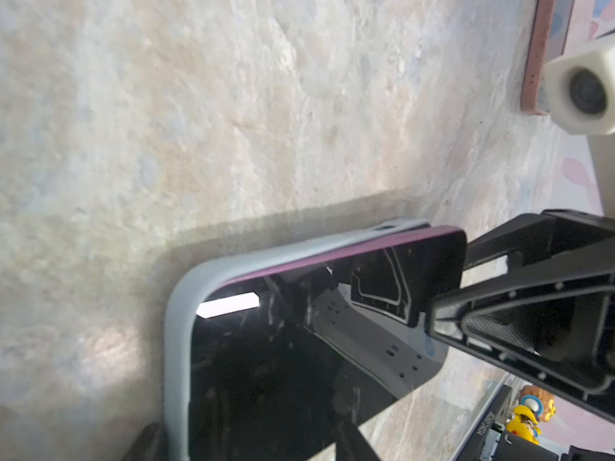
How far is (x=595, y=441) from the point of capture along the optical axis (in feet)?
2.148

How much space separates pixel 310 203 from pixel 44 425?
0.310ft

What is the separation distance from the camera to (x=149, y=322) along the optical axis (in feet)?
0.276

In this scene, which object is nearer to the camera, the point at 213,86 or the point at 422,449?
the point at 213,86

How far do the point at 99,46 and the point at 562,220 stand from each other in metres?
0.210

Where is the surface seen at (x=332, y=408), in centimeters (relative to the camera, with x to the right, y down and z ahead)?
(0.8, 5.9, 12.9)

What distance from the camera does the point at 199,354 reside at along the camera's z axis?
8.5 cm

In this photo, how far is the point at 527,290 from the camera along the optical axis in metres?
0.156

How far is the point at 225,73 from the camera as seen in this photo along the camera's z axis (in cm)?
9.1

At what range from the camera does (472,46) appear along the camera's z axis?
22.3 centimetres

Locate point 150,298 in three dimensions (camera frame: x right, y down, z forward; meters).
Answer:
(-0.039, 0.016, 0.083)

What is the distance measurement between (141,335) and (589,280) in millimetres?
159

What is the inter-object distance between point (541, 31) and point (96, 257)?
36.0 cm

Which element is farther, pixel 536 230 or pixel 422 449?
pixel 422 449

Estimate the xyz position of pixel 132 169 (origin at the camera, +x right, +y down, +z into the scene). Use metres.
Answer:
(-0.039, -0.013, 0.075)

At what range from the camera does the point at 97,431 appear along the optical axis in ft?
0.253

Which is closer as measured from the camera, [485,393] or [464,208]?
[464,208]

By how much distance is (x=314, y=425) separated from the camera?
12.3 centimetres

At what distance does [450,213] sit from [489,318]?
93mm

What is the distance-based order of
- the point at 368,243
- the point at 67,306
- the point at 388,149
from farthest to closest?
the point at 388,149 > the point at 368,243 > the point at 67,306

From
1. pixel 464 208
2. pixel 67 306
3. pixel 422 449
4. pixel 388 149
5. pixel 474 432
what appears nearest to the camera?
pixel 67 306

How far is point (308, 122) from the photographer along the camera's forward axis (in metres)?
0.121

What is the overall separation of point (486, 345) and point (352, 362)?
6.5 cm
